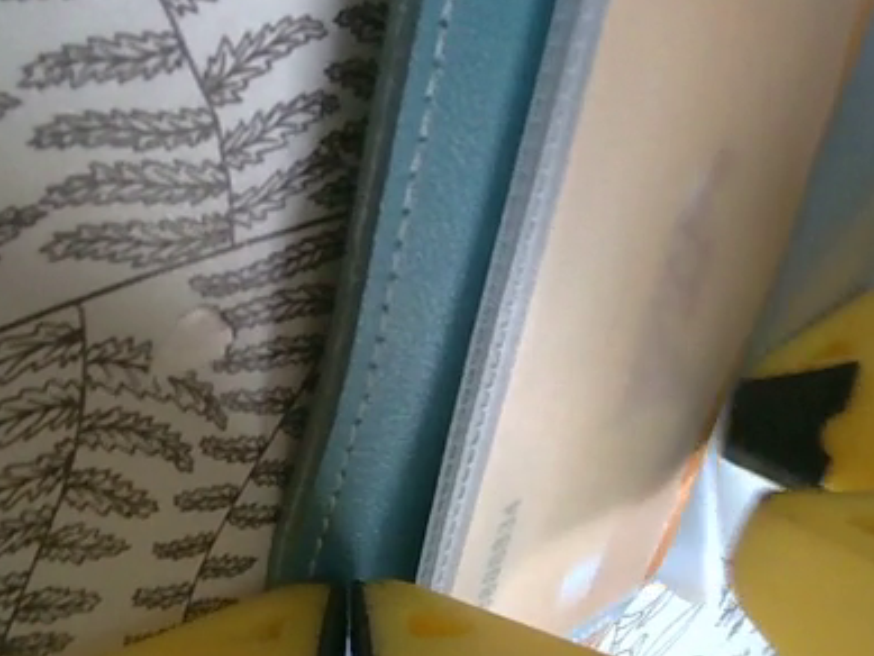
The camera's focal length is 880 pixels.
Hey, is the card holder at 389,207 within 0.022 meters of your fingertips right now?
no
